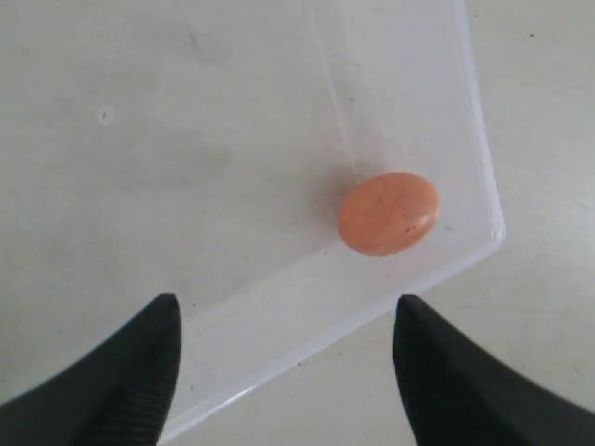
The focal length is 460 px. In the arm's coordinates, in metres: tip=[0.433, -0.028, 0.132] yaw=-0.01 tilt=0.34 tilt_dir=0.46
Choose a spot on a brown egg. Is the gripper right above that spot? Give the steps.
Brown egg: at (389, 213)
Spot straight below the gripper: (215, 211)
Gap right in the picture ≈ 0.082 m
Gap up in the picture ≈ 0.005 m
Picture right, in the arm's axes = (cos(yaw), sin(yaw)) = (cos(-0.01), sin(-0.01)) = (1.000, -0.010)
Picture up, in the arm's axes = (-sin(yaw), cos(yaw)) = (0.010, 1.000)
Move = gap right × picture right + gap up × picture up = 0.082 × (1.000, -0.010) + 0.005 × (0.010, 1.000) = (0.082, 0.004) m
New position = tip + move = (0.433, -0.028) + (0.082, 0.004) = (0.515, -0.024) m
Distance to move = √(0.082² + 0.004²) = 0.082 m
Lined up (within 0.02 m)? 0.082 ≥ 0.02, so no
